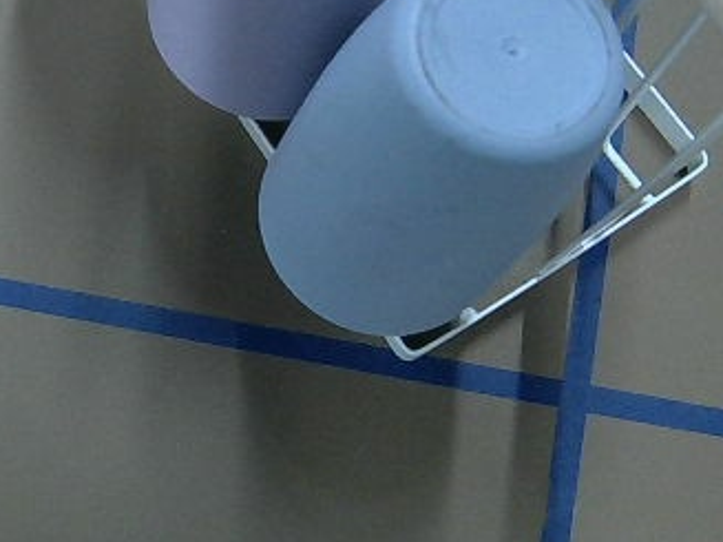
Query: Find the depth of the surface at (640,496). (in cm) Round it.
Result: 37 cm.
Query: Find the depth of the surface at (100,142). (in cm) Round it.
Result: 38 cm.
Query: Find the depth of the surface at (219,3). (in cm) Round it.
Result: 29 cm.
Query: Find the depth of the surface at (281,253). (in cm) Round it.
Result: 30 cm.
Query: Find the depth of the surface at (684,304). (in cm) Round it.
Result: 39 cm.
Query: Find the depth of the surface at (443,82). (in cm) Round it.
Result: 23 cm.
